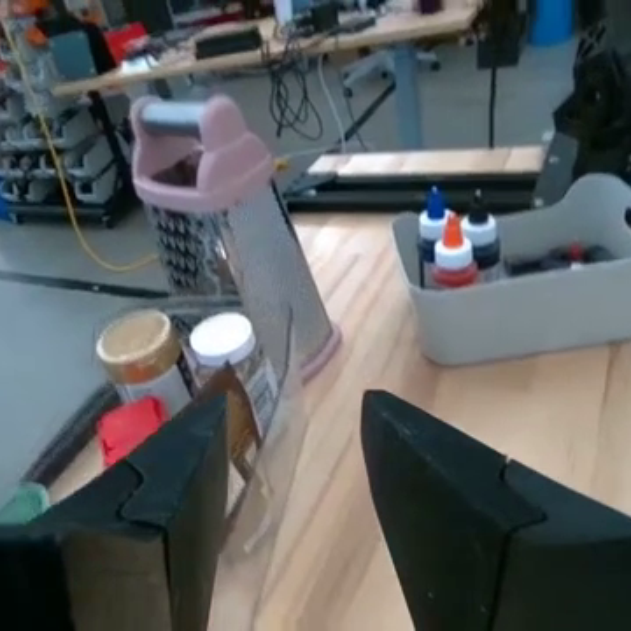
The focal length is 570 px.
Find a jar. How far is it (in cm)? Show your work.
Location: (139, 349)
Edge pixels: (115, 383), (181, 350)
Apparent span = √((181 - 115)² + (383 - 350)²) = 74 px
True span ≈ 5.3 cm
Depth = focal length · true span / apparent span = 570 · 5.3 / 74 = 40.8 cm
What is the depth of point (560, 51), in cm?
344.2
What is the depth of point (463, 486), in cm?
6.7
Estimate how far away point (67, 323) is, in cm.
242.2
